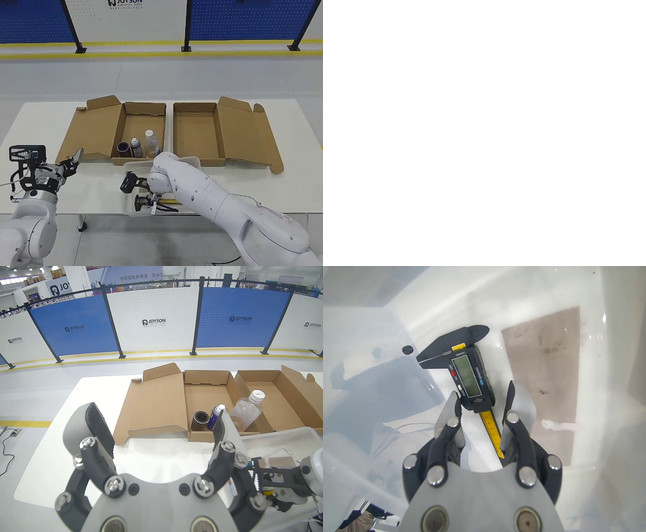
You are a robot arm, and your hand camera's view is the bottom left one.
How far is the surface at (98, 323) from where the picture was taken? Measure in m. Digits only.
2.11
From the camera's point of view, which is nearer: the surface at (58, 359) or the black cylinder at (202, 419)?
black cylinder at (202, 419)
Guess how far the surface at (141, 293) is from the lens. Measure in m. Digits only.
1.78
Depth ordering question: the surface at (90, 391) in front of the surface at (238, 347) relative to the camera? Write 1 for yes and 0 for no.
1
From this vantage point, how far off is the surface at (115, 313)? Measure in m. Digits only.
1.99
